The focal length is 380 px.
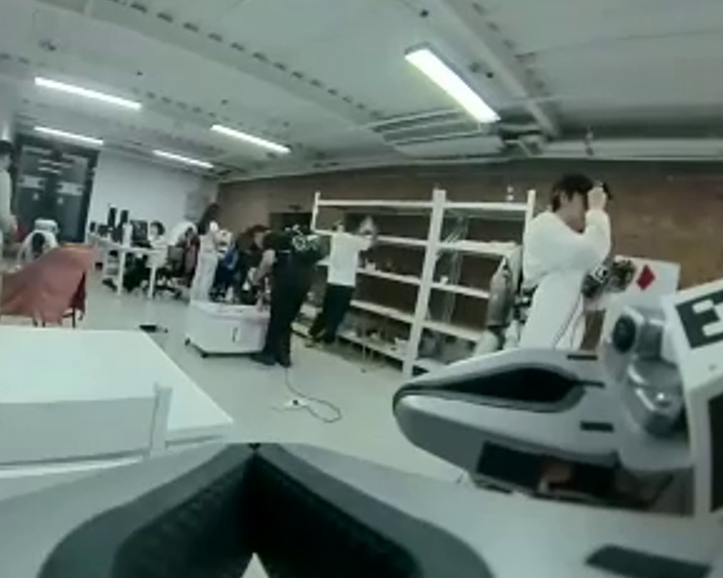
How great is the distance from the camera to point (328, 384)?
3.360 m

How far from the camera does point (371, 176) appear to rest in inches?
209.10

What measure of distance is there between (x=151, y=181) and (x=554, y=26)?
4.990 meters

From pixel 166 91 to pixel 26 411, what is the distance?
4.932m

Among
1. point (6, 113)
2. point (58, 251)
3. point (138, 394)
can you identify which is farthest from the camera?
point (6, 113)

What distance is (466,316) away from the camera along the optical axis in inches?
180.35

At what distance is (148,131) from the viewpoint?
4.256 metres

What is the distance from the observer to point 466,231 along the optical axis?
4649mm

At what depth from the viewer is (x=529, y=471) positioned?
156 millimetres

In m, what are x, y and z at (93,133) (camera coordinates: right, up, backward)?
(-3.484, 2.103, -3.908)

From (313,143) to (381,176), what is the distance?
3.433 feet

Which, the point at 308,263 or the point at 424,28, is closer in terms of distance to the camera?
the point at 424,28

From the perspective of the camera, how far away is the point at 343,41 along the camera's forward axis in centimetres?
288.8

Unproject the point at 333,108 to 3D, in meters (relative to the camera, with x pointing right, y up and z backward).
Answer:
(-0.237, 2.031, -4.014)

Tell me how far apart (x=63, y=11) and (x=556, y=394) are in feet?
12.090

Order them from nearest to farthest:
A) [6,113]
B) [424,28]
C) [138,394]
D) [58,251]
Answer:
[138,394], [58,251], [424,28], [6,113]

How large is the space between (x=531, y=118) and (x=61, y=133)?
5699 millimetres

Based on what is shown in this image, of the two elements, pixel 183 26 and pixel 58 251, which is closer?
pixel 58 251

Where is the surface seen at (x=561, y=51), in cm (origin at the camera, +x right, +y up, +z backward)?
(167.4, 178.1, -264.2)

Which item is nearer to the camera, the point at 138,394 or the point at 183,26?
the point at 138,394

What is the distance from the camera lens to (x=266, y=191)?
5.597 metres

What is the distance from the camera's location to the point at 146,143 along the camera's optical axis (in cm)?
428.5

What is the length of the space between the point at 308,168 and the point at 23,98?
13.596 feet
